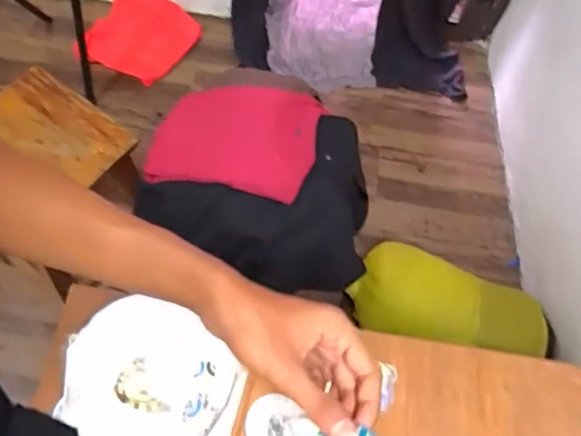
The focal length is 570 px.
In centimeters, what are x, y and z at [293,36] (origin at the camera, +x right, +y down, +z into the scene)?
(1.3, -64.5, 196.2)

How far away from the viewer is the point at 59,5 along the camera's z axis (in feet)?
6.30

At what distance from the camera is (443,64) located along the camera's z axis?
6.525 feet

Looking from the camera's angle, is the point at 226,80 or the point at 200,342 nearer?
the point at 200,342

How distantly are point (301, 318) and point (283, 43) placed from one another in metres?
1.61

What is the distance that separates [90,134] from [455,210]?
45.19 inches

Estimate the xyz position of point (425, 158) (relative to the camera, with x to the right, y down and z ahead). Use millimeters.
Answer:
(423, -195, 1840)

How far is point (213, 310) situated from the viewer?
0.43 metres

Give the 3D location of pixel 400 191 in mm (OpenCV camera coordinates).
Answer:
(339, -89, 1815)

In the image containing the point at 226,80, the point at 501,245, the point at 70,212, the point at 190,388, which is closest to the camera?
the point at 70,212

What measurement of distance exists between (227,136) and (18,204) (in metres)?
0.61

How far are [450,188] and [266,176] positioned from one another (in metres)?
1.02

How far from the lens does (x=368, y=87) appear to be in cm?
192.6

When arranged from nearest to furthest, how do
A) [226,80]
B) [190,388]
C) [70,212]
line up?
[70,212]
[190,388]
[226,80]

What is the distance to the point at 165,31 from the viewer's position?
1894 mm

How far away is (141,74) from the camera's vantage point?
1826mm

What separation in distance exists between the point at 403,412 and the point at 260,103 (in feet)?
1.91

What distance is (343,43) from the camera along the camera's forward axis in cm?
192.0

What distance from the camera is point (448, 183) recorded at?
183.3 cm

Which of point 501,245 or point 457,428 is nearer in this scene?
point 457,428

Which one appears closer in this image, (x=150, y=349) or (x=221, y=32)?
(x=150, y=349)

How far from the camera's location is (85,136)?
3.672ft

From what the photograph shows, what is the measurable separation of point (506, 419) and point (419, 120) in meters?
1.34
